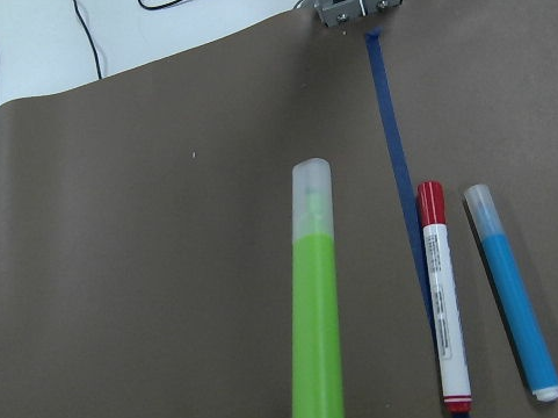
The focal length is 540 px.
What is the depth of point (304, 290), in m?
0.182
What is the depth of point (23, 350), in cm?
40.4
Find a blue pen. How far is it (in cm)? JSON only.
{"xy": [534, 354], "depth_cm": 29.9}
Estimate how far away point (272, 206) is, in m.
0.393
